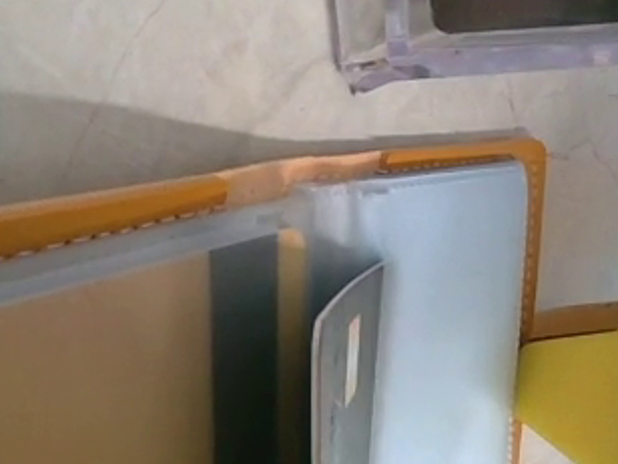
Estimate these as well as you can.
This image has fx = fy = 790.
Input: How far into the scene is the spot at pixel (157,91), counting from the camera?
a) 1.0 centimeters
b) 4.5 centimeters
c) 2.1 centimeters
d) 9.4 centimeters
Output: d)
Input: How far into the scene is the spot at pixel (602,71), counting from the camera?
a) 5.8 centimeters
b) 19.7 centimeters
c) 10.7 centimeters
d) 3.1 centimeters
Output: b)
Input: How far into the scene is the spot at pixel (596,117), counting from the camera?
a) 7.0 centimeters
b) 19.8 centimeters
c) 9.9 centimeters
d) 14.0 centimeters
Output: b)
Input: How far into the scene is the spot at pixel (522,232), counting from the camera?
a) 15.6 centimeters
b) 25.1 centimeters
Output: a)
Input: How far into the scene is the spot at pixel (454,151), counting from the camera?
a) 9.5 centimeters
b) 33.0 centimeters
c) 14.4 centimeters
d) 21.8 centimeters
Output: c)
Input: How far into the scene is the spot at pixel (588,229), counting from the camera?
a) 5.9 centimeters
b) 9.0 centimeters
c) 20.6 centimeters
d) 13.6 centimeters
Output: c)
